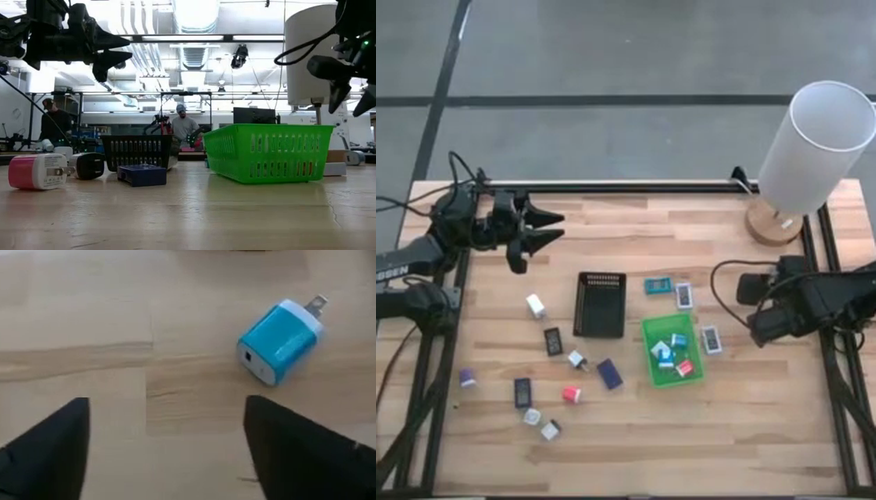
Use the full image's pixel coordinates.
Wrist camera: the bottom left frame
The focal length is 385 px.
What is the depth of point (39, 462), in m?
0.068
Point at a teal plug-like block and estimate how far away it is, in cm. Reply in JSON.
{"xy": [279, 341], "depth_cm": 19.2}
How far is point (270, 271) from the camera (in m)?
0.237
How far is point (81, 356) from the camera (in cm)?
23.5
